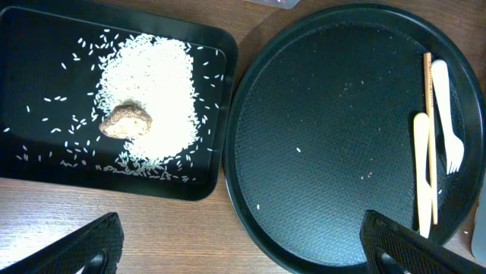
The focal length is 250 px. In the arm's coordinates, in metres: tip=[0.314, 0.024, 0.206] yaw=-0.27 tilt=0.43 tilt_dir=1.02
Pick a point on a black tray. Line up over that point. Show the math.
Black tray: pixel (44, 26)
Spot straight below the gripper: (222, 160)
Error right in the picture ≈ -0.199 m
Error up in the picture ≈ 0.148 m
Picture right, in the arm's axes = (cos(yaw), sin(yaw)) = (cos(-0.27), sin(-0.27)) = (0.964, -0.267)
Picture up, in the arm's axes = (-sin(yaw), cos(yaw)) = (0.267, 0.964)
Move = error right × picture right + error up × picture up = -0.199 × (0.964, -0.267) + 0.148 × (0.267, 0.964) = (-0.152, 0.196) m
Goal = tip + move = (0.314, 0.024) + (-0.152, 0.196) = (0.162, 0.220) m
Distance to move = √((-0.152)² + 0.196²) = 0.248 m
Lined up to begin with (within 0.02 m)? 0.248 ≥ 0.02, so no
